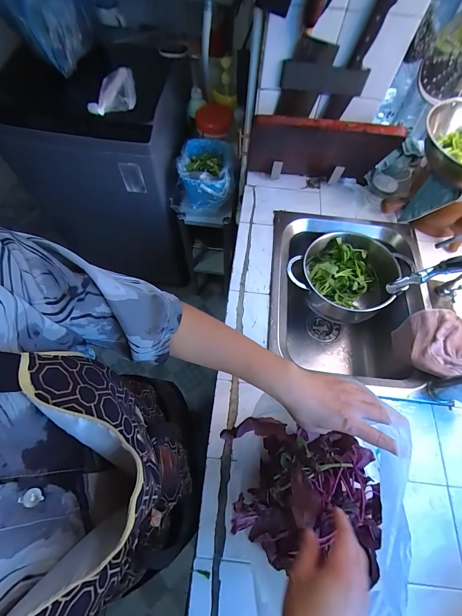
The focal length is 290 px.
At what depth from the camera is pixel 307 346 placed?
0.890 metres

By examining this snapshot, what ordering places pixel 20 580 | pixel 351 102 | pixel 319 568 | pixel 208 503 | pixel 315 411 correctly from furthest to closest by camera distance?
pixel 351 102 → pixel 208 503 → pixel 315 411 → pixel 319 568 → pixel 20 580

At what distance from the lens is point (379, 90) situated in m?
0.656

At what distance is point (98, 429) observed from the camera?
0.222 m

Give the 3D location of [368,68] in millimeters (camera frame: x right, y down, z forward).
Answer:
(292, -509, 612)

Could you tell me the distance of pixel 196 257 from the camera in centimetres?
130.0

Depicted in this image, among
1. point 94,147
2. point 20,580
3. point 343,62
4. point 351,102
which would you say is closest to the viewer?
point 20,580

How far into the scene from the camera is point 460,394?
0.546 metres

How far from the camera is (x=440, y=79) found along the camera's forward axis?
71.5cm

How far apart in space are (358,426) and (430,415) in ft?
1.209

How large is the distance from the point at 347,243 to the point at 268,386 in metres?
0.594

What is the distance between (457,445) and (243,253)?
62.1cm

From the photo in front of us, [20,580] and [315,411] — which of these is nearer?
[20,580]

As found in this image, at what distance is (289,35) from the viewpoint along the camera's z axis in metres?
0.567

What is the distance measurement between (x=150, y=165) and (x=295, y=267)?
525 millimetres

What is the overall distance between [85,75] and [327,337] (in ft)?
3.380

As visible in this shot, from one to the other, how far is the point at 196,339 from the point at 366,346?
67.2cm

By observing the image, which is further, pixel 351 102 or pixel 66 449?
pixel 351 102

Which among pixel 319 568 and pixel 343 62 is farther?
pixel 343 62

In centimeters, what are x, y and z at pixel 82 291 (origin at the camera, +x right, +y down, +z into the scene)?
(-14.2, -1.6, 27.5)

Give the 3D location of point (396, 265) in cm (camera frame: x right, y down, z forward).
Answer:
(44.3, -11.4, 76.7)

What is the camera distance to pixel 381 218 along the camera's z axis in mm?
832

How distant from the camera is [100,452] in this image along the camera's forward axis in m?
0.241
